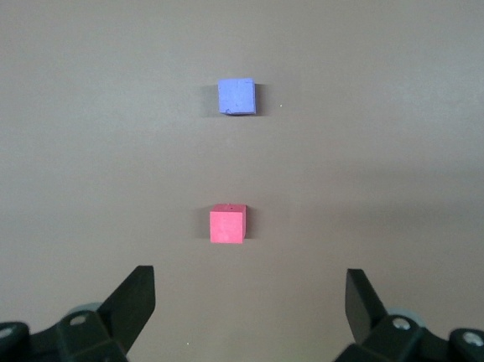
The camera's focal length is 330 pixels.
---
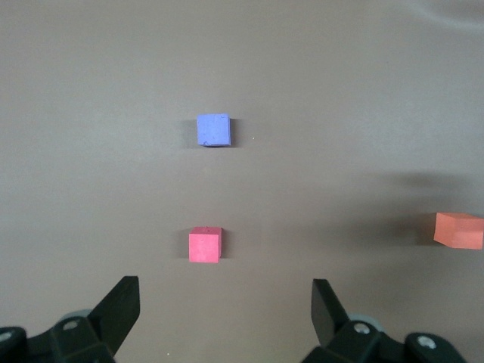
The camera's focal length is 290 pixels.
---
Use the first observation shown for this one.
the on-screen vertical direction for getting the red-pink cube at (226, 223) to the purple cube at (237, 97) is up
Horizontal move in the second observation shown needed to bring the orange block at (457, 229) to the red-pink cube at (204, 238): left.
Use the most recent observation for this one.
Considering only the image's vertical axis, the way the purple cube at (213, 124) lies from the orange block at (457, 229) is up.
